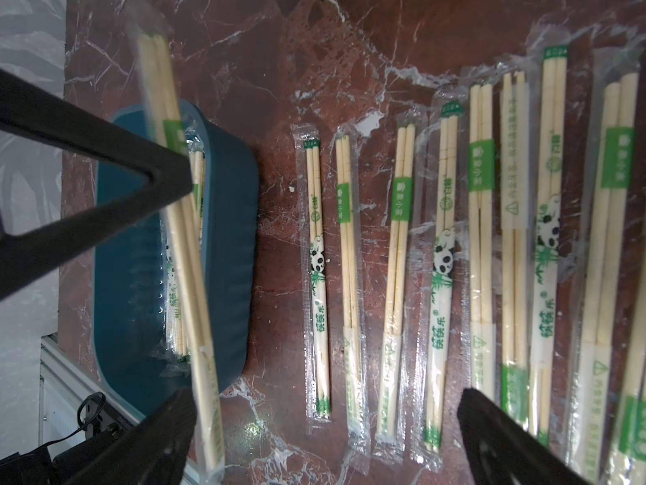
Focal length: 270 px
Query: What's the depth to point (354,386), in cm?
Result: 19.9 cm
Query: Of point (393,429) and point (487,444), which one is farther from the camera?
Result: Point (393,429)
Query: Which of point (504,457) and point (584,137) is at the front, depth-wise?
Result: Point (504,457)
